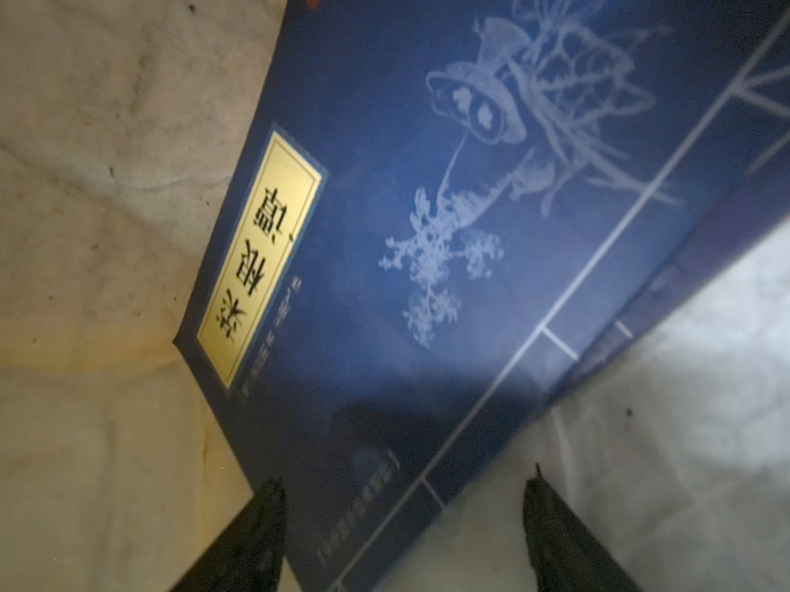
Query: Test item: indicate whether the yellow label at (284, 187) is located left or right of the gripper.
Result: left
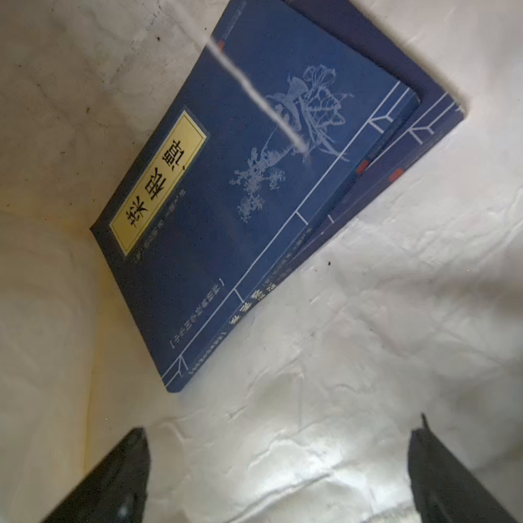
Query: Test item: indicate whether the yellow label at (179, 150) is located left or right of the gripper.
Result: left
